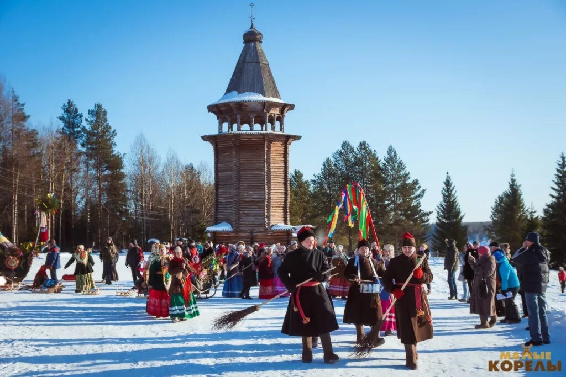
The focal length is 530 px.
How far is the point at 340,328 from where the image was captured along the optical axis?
1072 cm

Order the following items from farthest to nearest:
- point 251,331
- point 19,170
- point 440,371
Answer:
1. point 19,170
2. point 251,331
3. point 440,371

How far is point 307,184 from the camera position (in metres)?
59.5

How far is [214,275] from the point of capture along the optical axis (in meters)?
17.1

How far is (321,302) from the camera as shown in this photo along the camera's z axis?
773 cm

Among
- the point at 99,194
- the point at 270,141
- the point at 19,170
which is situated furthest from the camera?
the point at 99,194

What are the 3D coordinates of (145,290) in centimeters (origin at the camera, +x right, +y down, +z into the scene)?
(-423, 313, 1645)

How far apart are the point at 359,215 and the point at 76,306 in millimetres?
8229

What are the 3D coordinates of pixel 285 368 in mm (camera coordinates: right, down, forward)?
(34, 2484, 7359)

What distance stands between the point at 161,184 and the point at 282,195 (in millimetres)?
29660

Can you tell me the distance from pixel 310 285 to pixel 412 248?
1.58 meters

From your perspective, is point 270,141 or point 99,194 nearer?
point 270,141

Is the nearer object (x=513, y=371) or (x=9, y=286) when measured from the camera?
(x=513, y=371)

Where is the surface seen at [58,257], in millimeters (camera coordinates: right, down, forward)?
(-7739, 2386, 18438)

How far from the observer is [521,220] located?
189 ft

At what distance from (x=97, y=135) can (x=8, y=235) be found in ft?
52.4

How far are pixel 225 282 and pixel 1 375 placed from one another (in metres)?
10.6

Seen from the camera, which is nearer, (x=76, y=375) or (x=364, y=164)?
(x=76, y=375)

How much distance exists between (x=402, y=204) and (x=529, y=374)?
1840 inches

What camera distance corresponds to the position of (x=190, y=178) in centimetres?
6400

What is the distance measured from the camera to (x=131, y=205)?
59.0 m

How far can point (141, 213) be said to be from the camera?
181ft

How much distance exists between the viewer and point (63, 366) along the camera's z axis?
7.77 m
